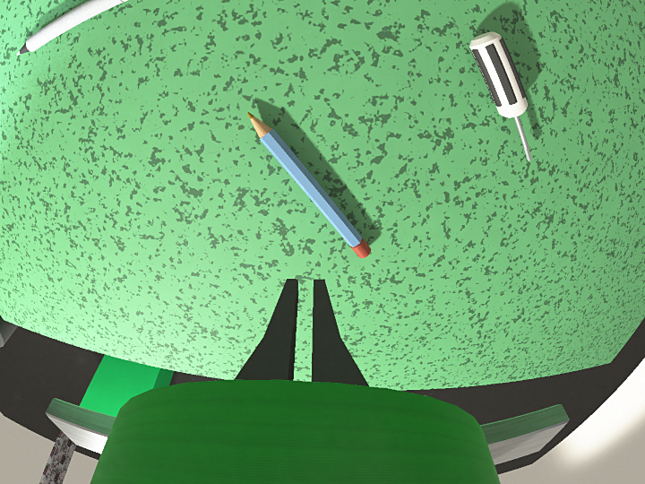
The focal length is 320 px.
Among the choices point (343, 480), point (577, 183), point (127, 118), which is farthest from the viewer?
point (577, 183)

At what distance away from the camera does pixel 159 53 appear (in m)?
0.152

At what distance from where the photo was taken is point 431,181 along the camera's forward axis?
203 millimetres

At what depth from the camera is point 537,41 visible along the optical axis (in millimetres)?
151

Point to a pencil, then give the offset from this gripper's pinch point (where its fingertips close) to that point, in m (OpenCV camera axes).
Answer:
[310,186], offset (-0.001, -0.050, 0.076)

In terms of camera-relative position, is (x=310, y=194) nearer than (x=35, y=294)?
Yes

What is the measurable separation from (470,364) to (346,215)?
23.8cm

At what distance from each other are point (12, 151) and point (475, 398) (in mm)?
2657

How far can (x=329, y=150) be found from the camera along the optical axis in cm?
19.1

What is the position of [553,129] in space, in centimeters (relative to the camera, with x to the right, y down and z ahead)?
(17.3, -8.4, 18.3)

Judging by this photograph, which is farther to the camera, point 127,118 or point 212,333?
point 212,333

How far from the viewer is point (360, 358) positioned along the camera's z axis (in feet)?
0.954

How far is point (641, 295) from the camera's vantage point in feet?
0.959

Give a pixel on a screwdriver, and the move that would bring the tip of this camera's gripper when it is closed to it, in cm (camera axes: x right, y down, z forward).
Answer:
[501,79], offset (11.1, -11.2, 3.2)

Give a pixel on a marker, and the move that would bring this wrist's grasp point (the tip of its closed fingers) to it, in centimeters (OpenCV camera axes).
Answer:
(67, 22), offset (-15.8, -15.8, 0.4)

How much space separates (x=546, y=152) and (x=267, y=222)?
0.712 feet

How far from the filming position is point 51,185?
187 mm

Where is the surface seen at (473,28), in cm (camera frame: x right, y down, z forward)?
(9.4, -13.4, 15.0)

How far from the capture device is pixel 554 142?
18.8 centimetres

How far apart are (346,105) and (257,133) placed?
55 millimetres
